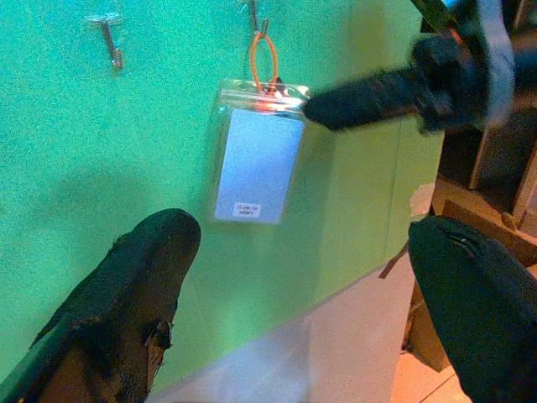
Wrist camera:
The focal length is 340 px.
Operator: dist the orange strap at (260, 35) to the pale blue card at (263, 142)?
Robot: 7.0 centimetres.
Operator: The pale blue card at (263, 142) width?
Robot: 5.3 centimetres.
